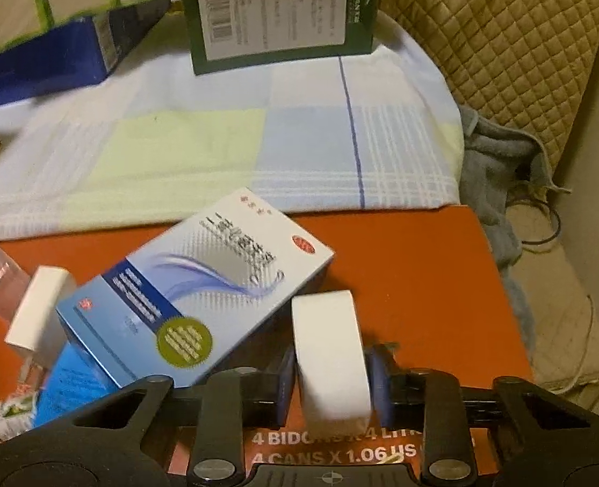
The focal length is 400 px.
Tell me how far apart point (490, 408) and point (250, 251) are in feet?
0.443

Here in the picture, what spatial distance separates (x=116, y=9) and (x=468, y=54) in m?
0.520

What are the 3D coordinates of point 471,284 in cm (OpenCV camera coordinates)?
(10.6, 2.5, 23.2)

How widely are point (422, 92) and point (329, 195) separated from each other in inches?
7.54

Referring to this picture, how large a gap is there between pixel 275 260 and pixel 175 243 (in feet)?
0.158

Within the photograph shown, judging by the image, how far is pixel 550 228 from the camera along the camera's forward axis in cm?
67.3

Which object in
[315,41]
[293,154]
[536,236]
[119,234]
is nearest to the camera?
[119,234]

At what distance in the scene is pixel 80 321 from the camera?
0.144 meters

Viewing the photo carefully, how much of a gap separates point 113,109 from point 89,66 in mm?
94

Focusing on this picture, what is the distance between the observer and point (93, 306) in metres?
0.151

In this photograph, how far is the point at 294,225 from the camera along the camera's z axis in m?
0.209

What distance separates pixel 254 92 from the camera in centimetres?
37.8

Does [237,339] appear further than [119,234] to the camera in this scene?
No

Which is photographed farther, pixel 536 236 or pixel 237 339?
pixel 536 236

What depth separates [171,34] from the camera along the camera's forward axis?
501mm

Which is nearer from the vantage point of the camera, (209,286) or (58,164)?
(209,286)

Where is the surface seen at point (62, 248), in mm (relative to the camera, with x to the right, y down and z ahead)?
(-178, 2, 264)

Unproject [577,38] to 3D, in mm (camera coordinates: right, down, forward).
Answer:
(462, -358, 497)

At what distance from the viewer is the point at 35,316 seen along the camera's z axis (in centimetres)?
18.0

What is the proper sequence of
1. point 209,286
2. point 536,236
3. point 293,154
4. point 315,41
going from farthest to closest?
point 536,236, point 315,41, point 293,154, point 209,286

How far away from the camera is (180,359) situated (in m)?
0.145

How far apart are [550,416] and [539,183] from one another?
28.69 inches

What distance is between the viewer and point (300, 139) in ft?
1.059
